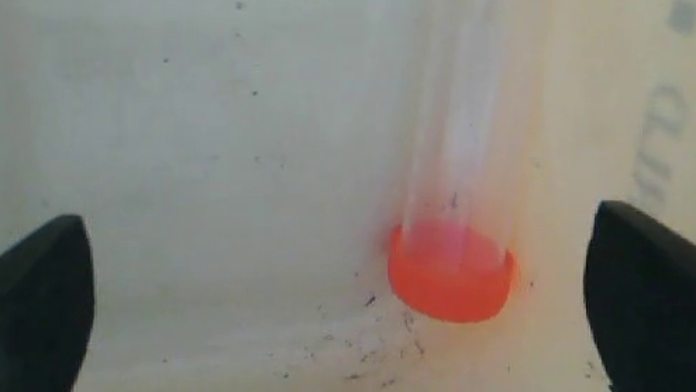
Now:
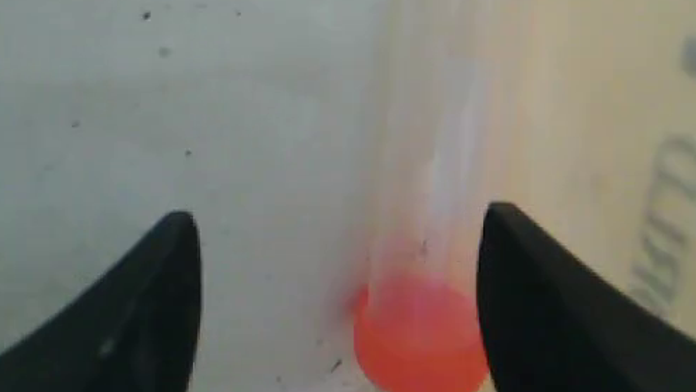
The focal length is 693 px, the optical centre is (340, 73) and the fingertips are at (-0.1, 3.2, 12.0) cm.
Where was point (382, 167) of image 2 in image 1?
[417, 115]
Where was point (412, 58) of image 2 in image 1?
[447, 21]
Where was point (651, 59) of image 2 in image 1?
[646, 20]
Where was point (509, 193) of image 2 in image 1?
[526, 141]
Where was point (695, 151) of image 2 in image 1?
[678, 95]
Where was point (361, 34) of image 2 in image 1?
out of view
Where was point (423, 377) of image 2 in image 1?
[446, 298]
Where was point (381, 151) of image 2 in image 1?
[416, 101]
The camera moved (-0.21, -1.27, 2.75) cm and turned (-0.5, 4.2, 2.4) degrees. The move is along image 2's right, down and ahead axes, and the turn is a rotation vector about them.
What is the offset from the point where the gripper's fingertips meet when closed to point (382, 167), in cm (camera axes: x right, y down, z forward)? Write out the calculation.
Same point in image 1: (417, 115)
Lens distortion: small
Without the rotation = (417, 115) rotated by (0.5, -4.2, -2.4) degrees = (367, 107)
Parallax in y = 107 - 167 = -60 px
Pixels from centre = 107 - 73 = 34 px
Depth = (focal length * move down - pixels from centre * move ahead) / parallax = (693 * (-1.27) - 34 * 2.75) / (-60) = (-880.11 - 93.5) / (-60) = -973.61 / (-60) = 16.2 cm
Right of the camera = (x - centre x) * depth / focal length = (382 - 340) * 16.2 / 693 = 1.0 cm
Down from the camera = (y - centre y) * depth / focal length = (167 - 73) * 16.2 / 693 = 2.2 cm
From the fingertips = (right, down, depth) - fingertips = (1.0, 2.2, 16.2) - (-0.1, 3.2, 12.0) = (1.1, -1.0, 4.2) cm
Between the fingers? no
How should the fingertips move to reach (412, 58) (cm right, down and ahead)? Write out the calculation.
Same point in image 1: (447, 21)
Lens distortion: small
Without the rotation = (447, 21) rotated by (0.5, -4.2, -2.4) degrees = (393, 12)
Parallax in y = 12 - 58 = -46 px
Pixels from centre = 12 - 73 = -61 px
Depth = (focal length * move down - pixels from centre * move ahead) / parallax = (693 * (-1.27) - (-61) * 2.75) / (-46) = (-880.11 - (-167.75)) / (-46) = -712.36 / (-46) = 15.5 cm
Right of the camera = (x - centre x) * depth / focal length = (412 - 340) * 15.5 / 693 = 1.6 cm
Down from the camera = (y - centre y) * depth / focal length = (58 - 73) * 15.5 / 693 = -0.3 cm
From the fingertips = (right, down, depth) - fingertips = (1.6, -0.3, 15.5) - (-0.1, 3.2, 12.0) = (1.7, -3.5, 3.5) cm
Between the fingers? no
